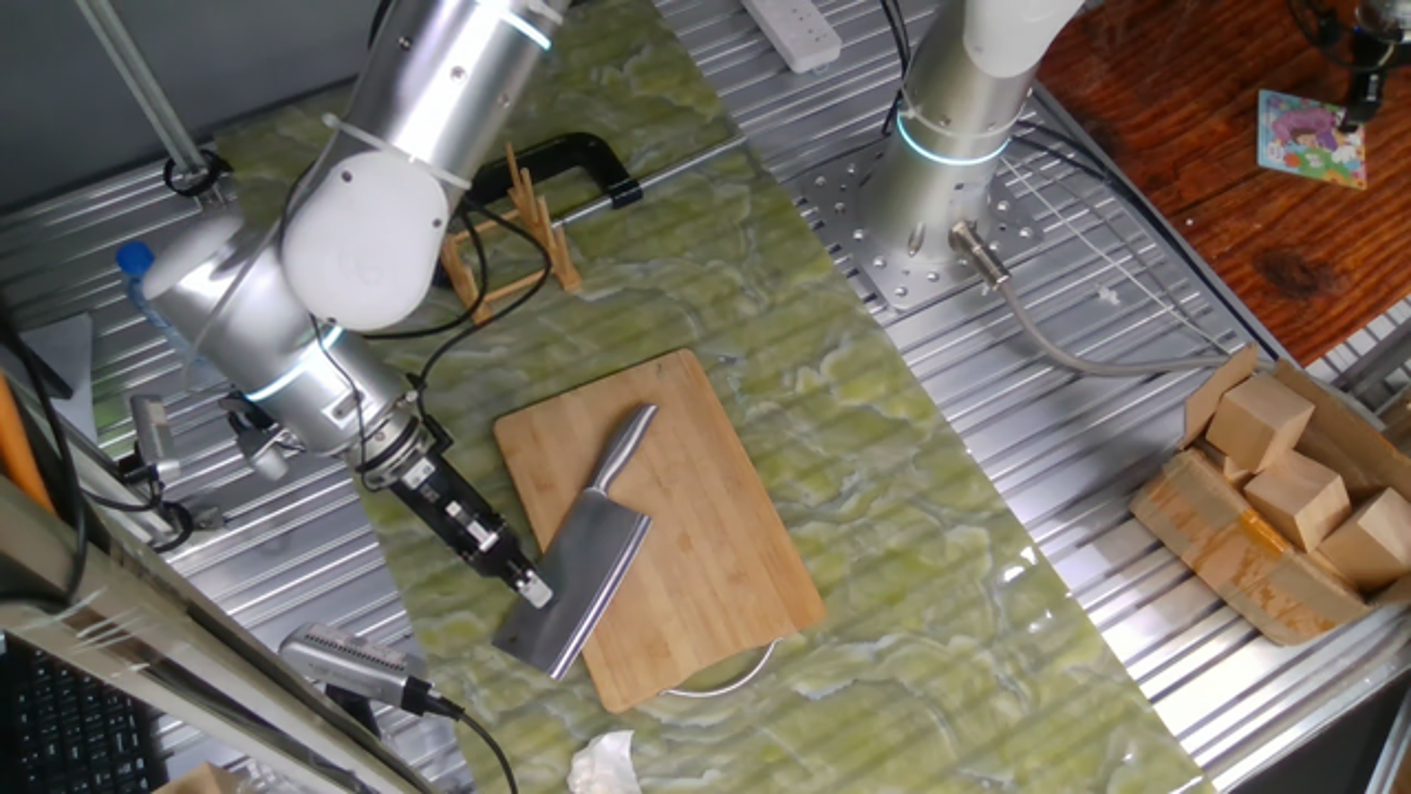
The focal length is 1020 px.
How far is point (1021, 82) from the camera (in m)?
0.996
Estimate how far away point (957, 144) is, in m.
1.055
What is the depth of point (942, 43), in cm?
97.3
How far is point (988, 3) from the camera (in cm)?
88.3
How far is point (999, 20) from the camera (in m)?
0.901
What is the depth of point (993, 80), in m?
0.977
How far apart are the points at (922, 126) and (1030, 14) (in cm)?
17.8
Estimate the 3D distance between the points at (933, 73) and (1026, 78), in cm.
9.0
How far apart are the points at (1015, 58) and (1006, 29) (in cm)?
4.8
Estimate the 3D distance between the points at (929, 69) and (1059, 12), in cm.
13.5
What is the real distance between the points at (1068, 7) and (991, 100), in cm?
11.5
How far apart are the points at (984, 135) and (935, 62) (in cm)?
10.0
